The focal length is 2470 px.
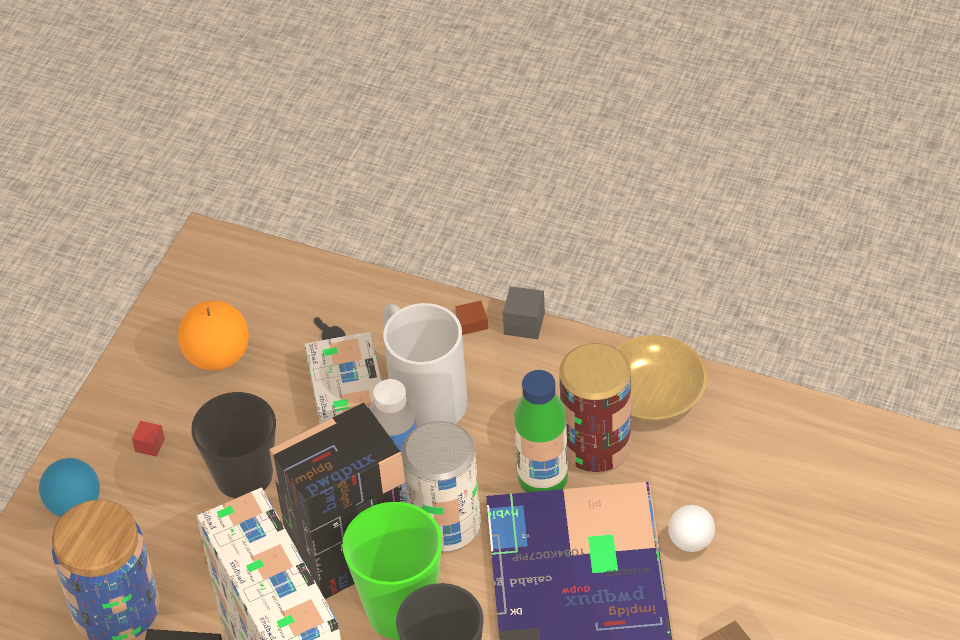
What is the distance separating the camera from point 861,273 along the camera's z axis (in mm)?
3406

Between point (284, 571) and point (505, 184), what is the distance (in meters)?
1.580

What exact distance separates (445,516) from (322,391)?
0.215 meters

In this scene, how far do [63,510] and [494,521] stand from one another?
0.403 meters

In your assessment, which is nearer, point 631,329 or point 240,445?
point 240,445

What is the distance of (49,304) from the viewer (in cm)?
343.8

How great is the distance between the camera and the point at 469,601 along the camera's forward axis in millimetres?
2143

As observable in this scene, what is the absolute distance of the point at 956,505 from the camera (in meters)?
2.304

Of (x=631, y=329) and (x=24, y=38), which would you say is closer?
(x=631, y=329)

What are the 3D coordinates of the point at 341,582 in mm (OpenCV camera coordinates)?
(-127, 241, 2265)

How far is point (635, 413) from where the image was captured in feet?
7.805

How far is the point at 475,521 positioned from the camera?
2286 millimetres

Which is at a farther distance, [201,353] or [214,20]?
[214,20]

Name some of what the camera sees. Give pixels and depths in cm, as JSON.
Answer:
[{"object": "can", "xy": [596, 406], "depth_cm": 226.2}, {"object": "ball", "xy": [68, 485], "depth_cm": 230.1}]

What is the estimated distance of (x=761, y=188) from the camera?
351.4cm

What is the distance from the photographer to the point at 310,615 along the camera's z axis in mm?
1998

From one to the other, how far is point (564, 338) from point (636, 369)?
83 mm

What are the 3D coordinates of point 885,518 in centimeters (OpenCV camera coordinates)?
(37.7, 18.5, 229.9)
